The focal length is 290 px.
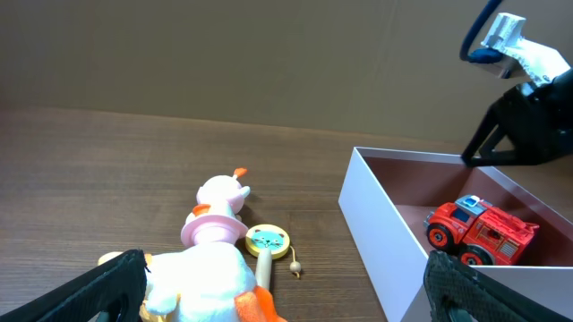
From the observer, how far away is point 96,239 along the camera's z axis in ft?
1.00

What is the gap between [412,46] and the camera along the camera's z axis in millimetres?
574

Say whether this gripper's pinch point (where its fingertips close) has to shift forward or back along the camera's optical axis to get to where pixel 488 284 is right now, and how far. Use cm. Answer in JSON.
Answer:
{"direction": "back", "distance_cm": 2.7}

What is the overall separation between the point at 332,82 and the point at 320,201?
28.8 centimetres

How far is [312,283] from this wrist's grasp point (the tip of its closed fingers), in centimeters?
22.1

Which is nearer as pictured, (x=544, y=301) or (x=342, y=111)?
(x=544, y=301)

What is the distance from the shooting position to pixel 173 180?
415mm

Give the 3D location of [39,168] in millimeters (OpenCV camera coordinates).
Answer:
(-339, 10, 395)

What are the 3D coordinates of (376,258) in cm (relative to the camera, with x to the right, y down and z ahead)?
(9.2, 9.9, 29.8)

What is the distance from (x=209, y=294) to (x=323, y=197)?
0.867ft

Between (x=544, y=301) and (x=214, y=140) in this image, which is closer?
(x=544, y=301)

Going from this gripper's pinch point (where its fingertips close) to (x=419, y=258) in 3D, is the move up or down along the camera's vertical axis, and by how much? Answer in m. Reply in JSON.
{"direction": "down", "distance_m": 0.043}

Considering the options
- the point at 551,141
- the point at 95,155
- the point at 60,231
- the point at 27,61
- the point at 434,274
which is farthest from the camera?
the point at 27,61

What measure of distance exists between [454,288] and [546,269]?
8.80 inches

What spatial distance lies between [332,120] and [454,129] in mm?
300

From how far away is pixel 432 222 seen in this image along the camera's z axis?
358mm

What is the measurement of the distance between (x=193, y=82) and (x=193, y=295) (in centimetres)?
47.1

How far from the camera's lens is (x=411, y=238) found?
0.24 meters

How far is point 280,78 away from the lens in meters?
0.58

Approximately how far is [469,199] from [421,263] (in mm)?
179

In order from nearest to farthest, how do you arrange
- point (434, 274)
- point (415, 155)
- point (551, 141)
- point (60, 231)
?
point (434, 274) → point (551, 141) → point (60, 231) → point (415, 155)

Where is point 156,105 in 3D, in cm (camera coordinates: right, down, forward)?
(-26.4, -11.5, 58.6)

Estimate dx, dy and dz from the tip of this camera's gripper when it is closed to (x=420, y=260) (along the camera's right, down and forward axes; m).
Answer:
(0.106, 0.044, 0.132)

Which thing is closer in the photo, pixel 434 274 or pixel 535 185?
pixel 434 274

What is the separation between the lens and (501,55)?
10.90 inches

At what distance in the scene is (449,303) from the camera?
0.270 feet

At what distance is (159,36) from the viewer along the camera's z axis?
52.2cm
